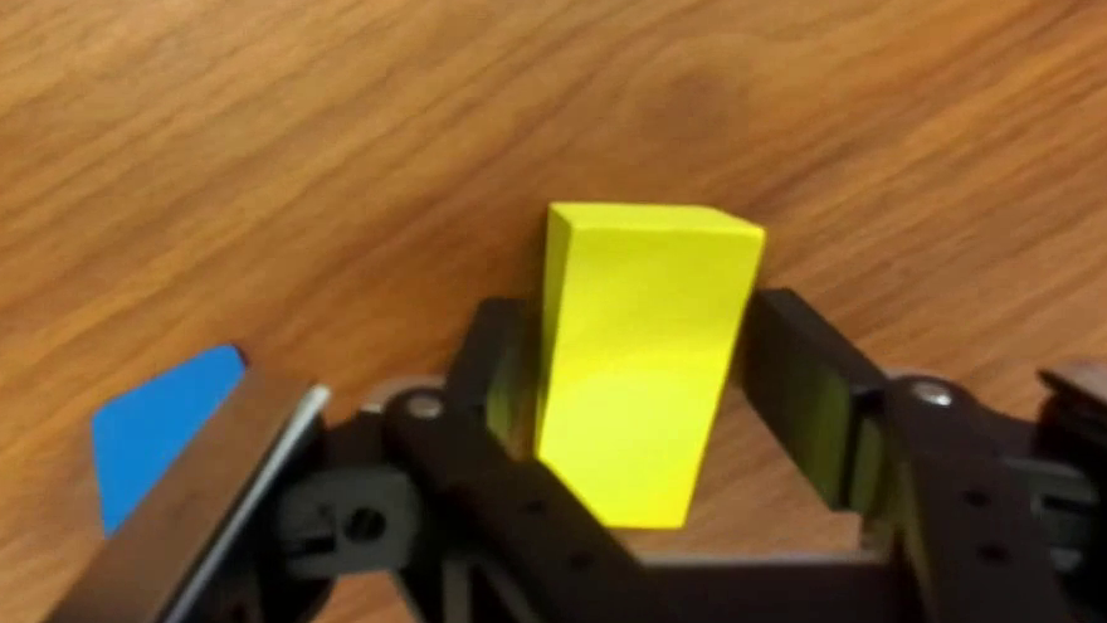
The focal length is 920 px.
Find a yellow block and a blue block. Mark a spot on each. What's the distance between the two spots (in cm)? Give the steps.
Yellow block: at (644, 375), depth: about 14.6 cm
Blue block: at (160, 424), depth: about 15.3 cm
Gap across the image: about 8.0 cm
Depth gap = 15.3 - 14.6 = 0.7 cm
Distance = sqrt(gap across the image^2 + depth gap^2) = sqrt(8.0^2 + 0.7^2) = 8.0 cm
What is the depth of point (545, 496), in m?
0.097
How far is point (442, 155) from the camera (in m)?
0.158
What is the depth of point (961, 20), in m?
0.161
